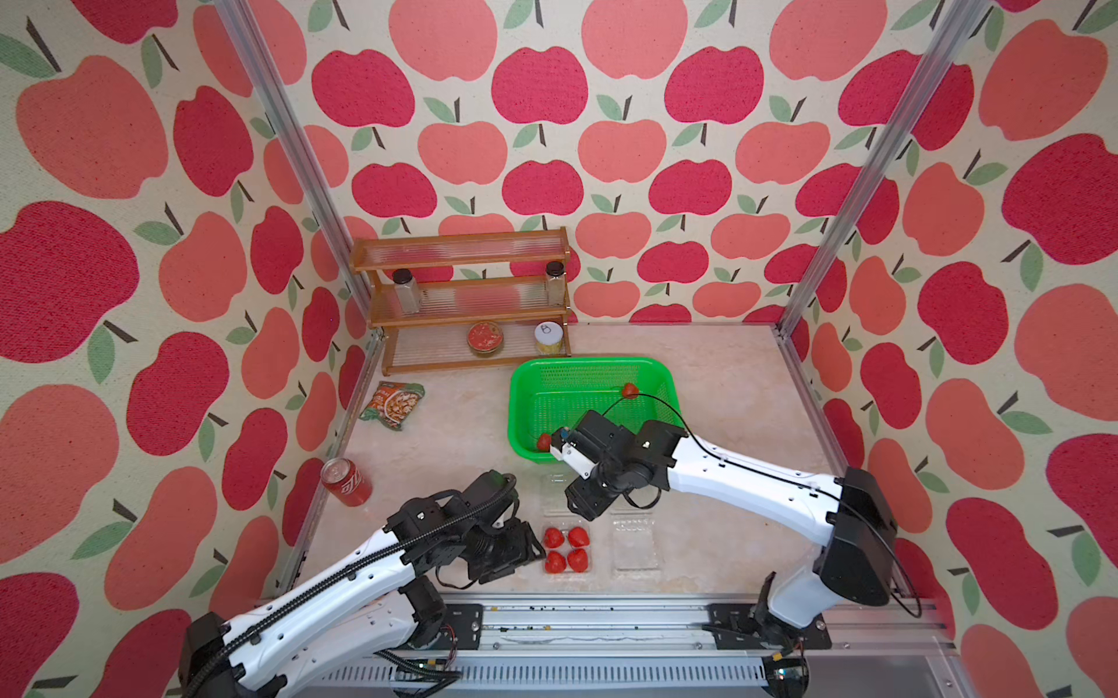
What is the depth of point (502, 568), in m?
0.648
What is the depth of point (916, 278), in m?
0.810
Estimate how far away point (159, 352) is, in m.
0.579
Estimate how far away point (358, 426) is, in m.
1.020
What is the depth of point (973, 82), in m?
0.701
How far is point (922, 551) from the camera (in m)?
0.804
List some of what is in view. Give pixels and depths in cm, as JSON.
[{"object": "wooden shelf rack", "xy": [439, 302], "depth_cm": 116.8}, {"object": "red soda can", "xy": [341, 477], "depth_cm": 81.9}, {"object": "soup mix packet", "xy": [393, 403], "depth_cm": 104.0}, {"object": "left spice jar", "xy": [404, 280], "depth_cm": 98.6}, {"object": "spice jar on shelf", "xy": [555, 277], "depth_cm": 100.2}, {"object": "red gold round tin", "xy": [485, 338], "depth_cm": 113.8}]
